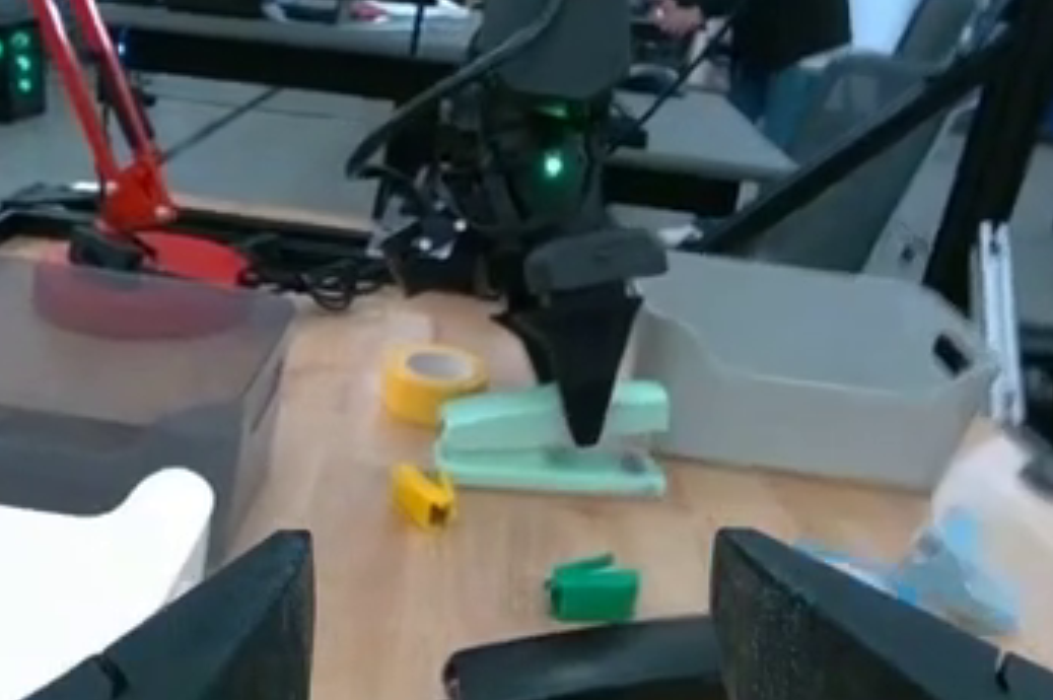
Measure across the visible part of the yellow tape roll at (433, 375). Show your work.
Physical size ≈ 5.5 cm
Edge pixels: (384, 386), (482, 386)
Size in pixels = 482 - 384 = 98 px
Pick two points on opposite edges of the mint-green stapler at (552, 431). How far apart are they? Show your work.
Physical size ≈ 5.3 cm
Edge pixels: (552, 388), (552, 491)
Size in pixels = 491 - 388 = 103 px
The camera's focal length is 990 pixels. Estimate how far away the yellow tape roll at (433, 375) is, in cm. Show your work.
Distance from the camera = focal length * physical size / size in pixels = 990 * 5.5 / 98 = 55.6 cm
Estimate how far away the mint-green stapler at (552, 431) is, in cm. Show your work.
Distance from the camera = focal length * physical size / size in pixels = 990 * 5.3 / 103 = 50.9 cm
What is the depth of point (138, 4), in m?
1.091
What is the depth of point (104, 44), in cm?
62.5
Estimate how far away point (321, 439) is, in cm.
52.2
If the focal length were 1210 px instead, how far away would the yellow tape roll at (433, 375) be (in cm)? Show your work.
Distance from the camera = focal length * physical size / size in pixels = 1210 * 5.5 / 98 = 67.9 cm
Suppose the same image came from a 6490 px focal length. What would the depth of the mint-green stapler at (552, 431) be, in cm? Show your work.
Distance from the camera = focal length * physical size / size in pixels = 6490 * 5.3 / 103 = 334.0 cm
